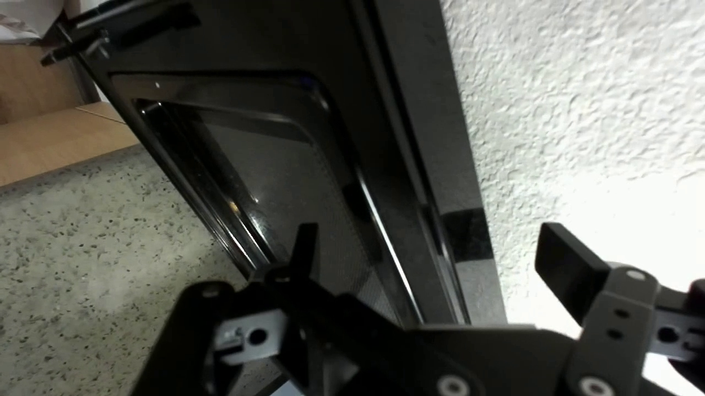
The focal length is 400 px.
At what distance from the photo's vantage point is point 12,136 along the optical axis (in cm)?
69.4

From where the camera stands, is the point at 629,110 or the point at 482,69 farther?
the point at 482,69

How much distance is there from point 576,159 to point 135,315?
35.1 cm

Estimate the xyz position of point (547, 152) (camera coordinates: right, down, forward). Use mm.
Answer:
(104, -25, 219)

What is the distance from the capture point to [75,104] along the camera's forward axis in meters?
0.994

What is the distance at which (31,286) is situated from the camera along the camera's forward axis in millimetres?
288

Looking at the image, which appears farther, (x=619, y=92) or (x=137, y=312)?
(x=137, y=312)

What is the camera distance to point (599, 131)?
7.78 inches

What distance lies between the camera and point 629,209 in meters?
0.202

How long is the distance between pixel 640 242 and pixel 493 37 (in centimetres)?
13.0

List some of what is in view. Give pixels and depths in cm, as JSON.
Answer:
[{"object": "white textured wall", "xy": [573, 99], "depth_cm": 20.1}]

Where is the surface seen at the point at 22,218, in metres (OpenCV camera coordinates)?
(-0.227, 0.014, 0.275)

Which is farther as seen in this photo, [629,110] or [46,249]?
[46,249]

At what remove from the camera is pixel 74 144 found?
1.811 ft

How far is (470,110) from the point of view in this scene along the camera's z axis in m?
0.242

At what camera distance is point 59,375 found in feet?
1.024

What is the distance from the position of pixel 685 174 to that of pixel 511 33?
0.104 metres

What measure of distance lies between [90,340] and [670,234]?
0.397m
